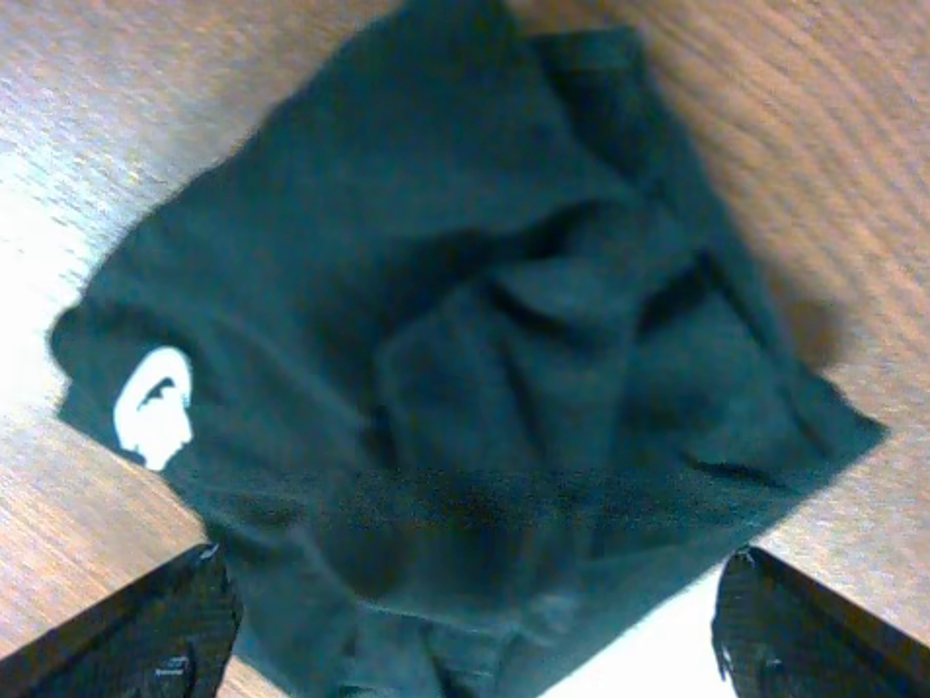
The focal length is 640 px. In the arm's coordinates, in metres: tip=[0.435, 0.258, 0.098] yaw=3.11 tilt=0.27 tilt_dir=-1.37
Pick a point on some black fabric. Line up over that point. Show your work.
Black fabric: at (511, 412)
Where the gripper would land: (489, 464)
Offset right in the image: about 0.006 m
Offset up in the image: about 0.012 m
Image right, in the arm's axes = (cos(yaw), sin(yaw)) = (cos(3.11), sin(3.11)) = (-1.000, 0.032)
Image up, in the arm's axes = (-sin(yaw), cos(yaw)) = (-0.032, -1.000)
Move = offset right * image right + offset up * image up = 0.006 * (-1.000, 0.032) + 0.012 * (-0.032, -1.000) = (-0.006, -0.012) m
New position = tip + move = (0.435, 0.258) + (-0.006, -0.012) = (0.429, 0.246) m
Distance to move = sqrt((-0.006)^2 + (-0.012)^2) = 0.013 m
Lined up already (within 0.02 m)? 0.013 < 0.02, so yes
